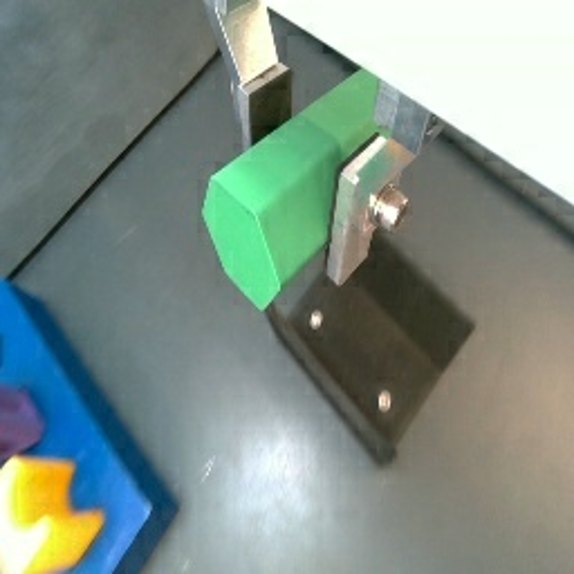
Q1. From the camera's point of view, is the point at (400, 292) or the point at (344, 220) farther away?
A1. I think the point at (400, 292).

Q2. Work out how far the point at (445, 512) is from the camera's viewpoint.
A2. It's roughly 10 inches from the lens.

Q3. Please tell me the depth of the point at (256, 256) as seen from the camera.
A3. Roughly 5 inches.

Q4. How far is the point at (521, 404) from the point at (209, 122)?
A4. 15 inches

